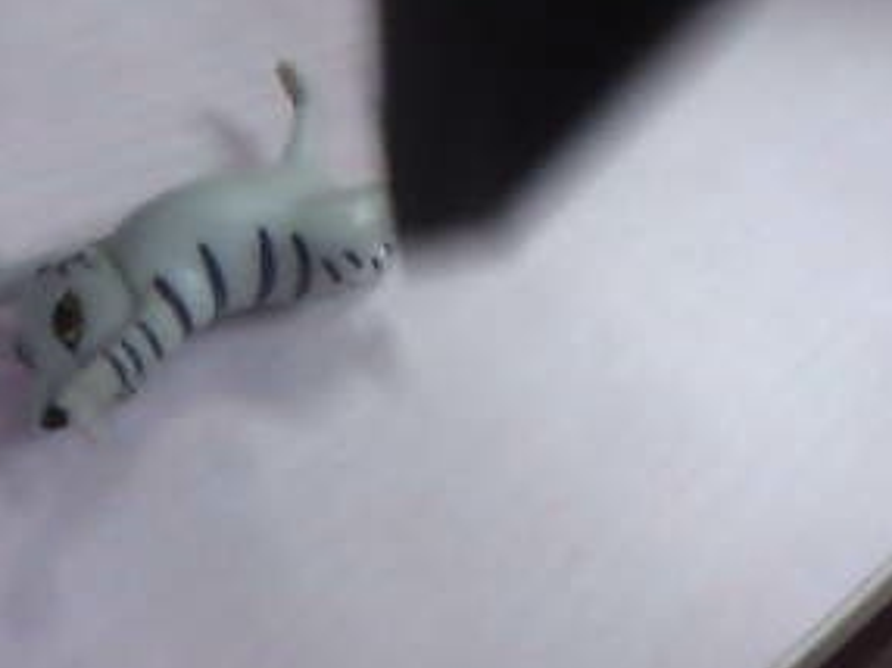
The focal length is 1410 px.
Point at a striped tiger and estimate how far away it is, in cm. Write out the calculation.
Position in the image: (269, 235)
Edges: (24, 362), (323, 175)
Size in pixels = √((323 − 24)² + (362 − 175)²) = 353 px
Real size ≈ 4.3 cm
Depth = focal length × real size ÷ size in pixels = 1410 × 4.3 ÷ 353 = 17.2 cm
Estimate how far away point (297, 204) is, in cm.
17.5
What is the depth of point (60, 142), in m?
0.201
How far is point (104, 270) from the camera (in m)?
0.167
